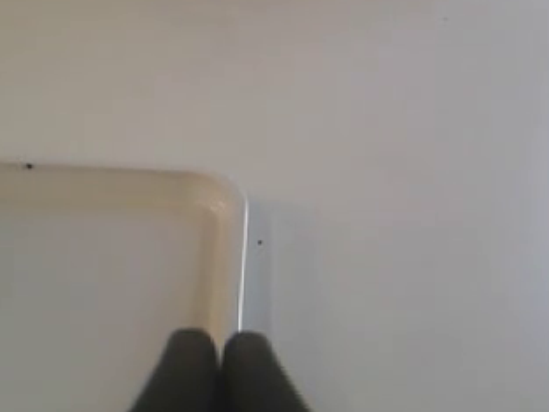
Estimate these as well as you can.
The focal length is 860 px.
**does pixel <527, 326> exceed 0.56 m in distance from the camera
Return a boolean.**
false

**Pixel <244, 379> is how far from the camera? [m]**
around 0.103 m

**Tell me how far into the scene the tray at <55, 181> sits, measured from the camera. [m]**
around 0.405 m

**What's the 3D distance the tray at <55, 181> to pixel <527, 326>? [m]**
around 0.219 m

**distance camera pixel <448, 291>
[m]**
around 0.374 m

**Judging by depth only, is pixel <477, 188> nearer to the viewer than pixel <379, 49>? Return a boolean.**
true

